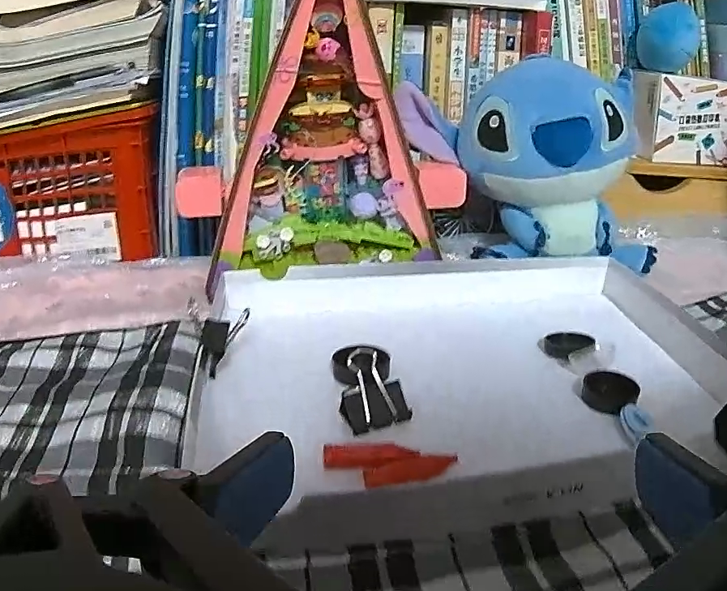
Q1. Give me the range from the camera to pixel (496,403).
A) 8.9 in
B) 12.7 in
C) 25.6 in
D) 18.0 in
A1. B

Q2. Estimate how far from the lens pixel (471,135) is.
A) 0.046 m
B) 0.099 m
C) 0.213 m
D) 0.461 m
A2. D

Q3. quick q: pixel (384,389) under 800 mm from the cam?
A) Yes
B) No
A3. A

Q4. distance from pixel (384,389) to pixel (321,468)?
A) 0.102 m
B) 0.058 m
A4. B

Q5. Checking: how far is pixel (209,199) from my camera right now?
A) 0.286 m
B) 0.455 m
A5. B

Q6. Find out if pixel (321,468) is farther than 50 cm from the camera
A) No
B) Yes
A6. A

